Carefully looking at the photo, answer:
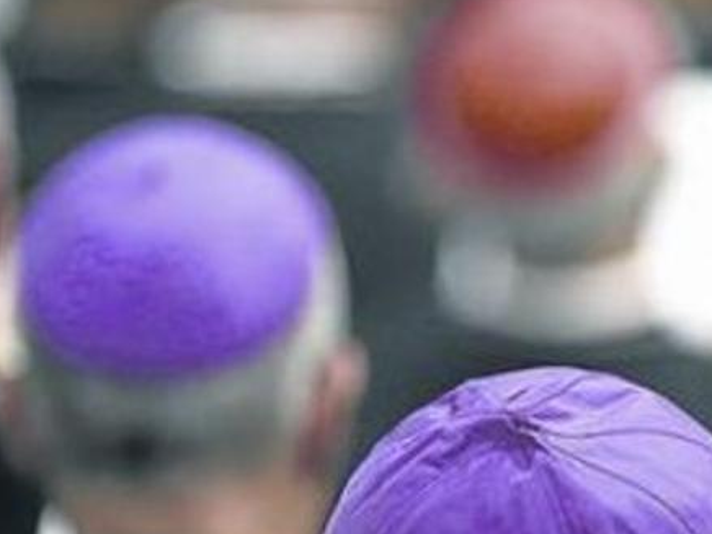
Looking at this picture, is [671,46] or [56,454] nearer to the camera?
[56,454]

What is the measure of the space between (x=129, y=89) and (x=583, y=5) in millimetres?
3642

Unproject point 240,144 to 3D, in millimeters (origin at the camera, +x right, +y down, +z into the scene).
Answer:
(-92, -97, 6429)

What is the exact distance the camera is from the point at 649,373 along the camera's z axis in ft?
28.3

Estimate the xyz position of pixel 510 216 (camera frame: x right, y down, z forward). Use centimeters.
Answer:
(17, -6, 915)

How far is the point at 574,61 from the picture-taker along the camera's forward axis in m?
9.08

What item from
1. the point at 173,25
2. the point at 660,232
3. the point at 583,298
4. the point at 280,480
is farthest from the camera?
the point at 173,25

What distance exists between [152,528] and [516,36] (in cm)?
323

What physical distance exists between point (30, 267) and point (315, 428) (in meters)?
0.25

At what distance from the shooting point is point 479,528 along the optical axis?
400 cm

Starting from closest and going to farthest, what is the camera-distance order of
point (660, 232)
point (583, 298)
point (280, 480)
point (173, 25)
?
1. point (280, 480)
2. point (583, 298)
3. point (660, 232)
4. point (173, 25)

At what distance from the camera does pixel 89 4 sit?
14.4 metres

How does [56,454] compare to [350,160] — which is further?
[350,160]

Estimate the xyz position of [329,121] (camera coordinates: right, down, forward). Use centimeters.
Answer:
(-4, -22, 1206)

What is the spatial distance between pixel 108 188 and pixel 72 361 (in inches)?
7.0

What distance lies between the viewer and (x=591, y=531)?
13.0 ft

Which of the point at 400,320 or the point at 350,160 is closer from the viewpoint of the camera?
the point at 400,320

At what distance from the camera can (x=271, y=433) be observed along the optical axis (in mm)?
6039

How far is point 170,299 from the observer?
6007 mm

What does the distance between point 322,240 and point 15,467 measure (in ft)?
2.44

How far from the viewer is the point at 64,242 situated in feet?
20.0

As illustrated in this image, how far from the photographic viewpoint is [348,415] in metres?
6.26

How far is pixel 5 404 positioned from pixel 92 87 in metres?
6.56
